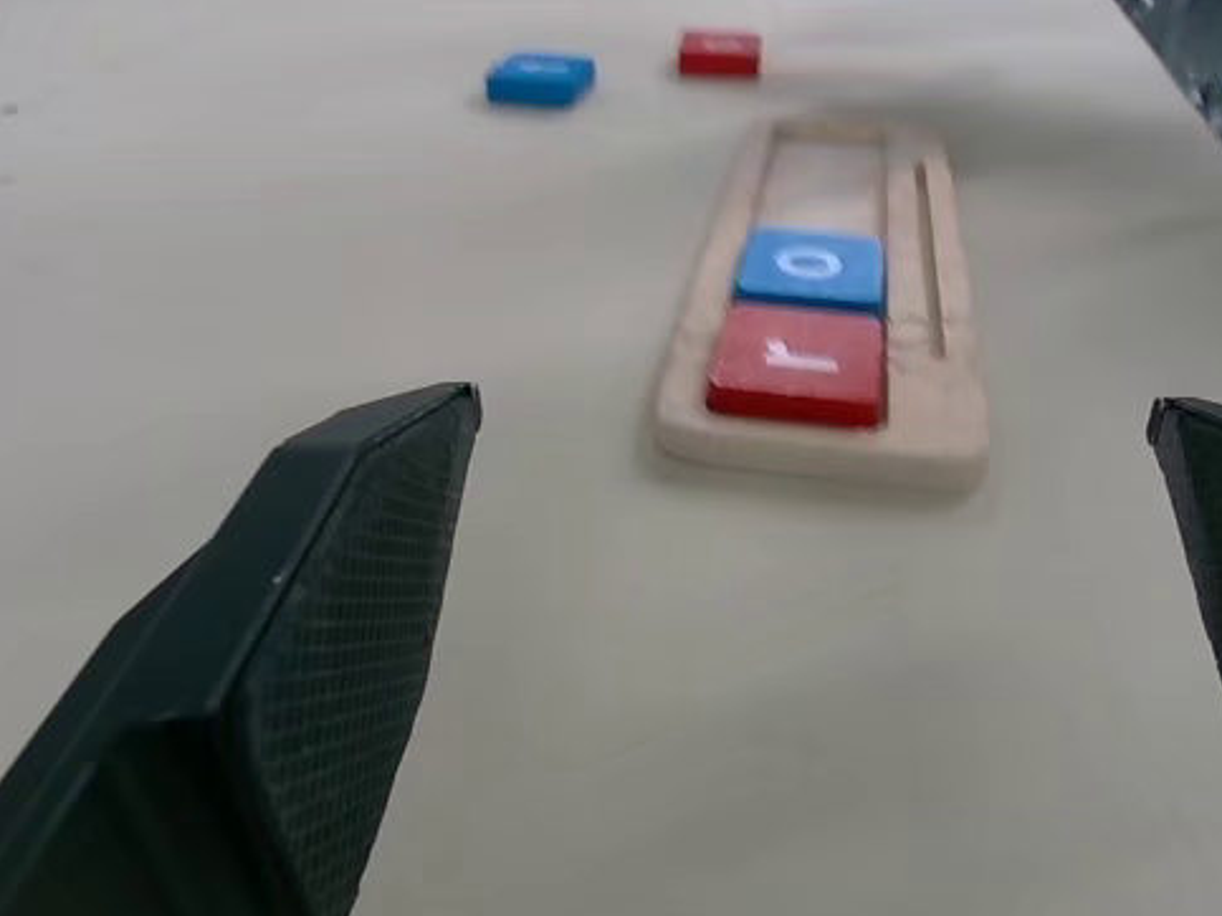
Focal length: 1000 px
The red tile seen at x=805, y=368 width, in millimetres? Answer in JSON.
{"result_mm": 30}
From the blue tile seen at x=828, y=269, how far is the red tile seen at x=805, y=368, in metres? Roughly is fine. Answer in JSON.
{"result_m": 0.04}
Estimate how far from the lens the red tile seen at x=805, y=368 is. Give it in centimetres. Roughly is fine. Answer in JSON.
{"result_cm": 17}
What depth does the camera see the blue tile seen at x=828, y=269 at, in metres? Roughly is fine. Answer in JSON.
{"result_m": 0.20}
